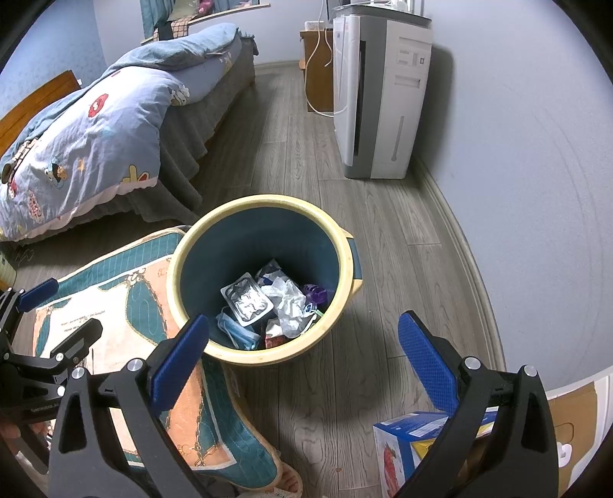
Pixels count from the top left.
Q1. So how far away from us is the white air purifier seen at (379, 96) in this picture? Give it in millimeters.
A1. About 541 mm from the camera.

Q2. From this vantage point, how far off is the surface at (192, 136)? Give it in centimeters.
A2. The depth is 64.1 cm.

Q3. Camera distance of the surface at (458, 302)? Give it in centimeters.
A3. I'd say 51.5 cm.

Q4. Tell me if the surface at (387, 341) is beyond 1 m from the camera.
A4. No

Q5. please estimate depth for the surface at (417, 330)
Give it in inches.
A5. 3.5 in from the camera.

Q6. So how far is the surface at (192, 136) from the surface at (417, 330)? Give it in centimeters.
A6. About 79.8 cm.

